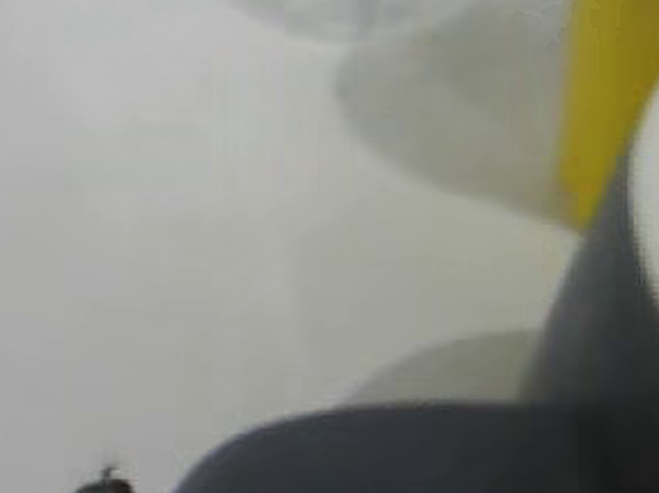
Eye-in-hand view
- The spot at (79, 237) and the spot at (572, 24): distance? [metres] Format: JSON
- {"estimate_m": 0.088}
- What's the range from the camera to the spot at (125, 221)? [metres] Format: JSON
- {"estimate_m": 0.196}
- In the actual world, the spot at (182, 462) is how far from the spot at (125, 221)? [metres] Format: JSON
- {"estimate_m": 0.054}
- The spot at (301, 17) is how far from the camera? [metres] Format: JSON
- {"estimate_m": 0.240}
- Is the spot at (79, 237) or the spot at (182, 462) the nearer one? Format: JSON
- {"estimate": "spot at (182, 462)"}
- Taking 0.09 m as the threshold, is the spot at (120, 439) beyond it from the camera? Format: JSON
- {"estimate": true}
